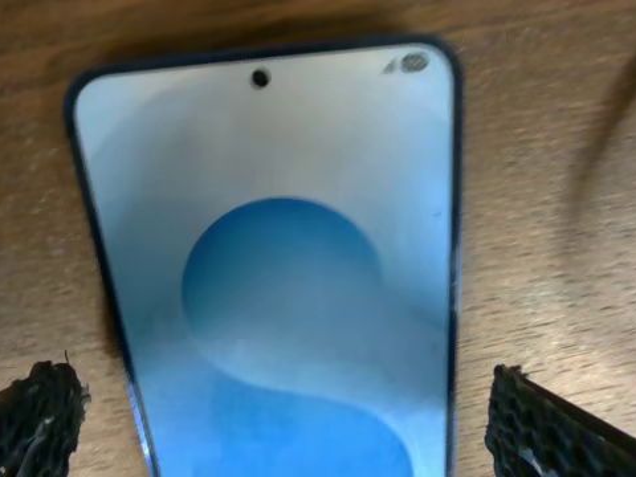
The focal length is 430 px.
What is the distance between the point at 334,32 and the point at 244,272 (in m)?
0.053

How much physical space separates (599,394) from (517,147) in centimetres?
7.4

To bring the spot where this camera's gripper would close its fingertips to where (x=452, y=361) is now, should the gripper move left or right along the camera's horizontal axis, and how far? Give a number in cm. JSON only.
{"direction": "right", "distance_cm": 3.9}

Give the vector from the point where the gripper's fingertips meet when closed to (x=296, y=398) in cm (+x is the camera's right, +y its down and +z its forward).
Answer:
(0.1, 0.4, 0.7)

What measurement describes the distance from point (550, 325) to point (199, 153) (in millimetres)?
96

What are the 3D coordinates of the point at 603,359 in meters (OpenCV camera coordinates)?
(0.076, 0.032, 0.118)

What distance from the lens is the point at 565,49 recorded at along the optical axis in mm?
94

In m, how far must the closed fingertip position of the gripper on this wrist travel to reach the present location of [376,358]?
0.022

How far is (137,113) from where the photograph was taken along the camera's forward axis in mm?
81

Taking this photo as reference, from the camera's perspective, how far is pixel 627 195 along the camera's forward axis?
10.5cm

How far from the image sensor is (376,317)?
0.098 meters

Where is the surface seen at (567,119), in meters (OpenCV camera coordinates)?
(0.055, -0.026, 0.098)

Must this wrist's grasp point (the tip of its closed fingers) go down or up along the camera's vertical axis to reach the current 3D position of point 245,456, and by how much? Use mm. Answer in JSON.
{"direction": "down", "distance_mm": 21}

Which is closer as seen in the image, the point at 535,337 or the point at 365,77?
the point at 365,77

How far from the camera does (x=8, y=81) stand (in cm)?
8.4

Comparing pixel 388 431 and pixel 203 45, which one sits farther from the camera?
pixel 388 431

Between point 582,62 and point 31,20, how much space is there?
115mm

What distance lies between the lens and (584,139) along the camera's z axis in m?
0.100

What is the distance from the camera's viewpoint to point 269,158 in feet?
0.281

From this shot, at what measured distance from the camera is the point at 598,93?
0.319 ft

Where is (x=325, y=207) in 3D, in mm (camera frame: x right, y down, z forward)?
(1, -6, 89)

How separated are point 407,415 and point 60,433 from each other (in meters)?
0.078

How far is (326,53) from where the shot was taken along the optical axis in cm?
8.1

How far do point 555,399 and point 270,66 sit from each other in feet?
0.265

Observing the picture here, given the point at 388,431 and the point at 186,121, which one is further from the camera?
the point at 388,431
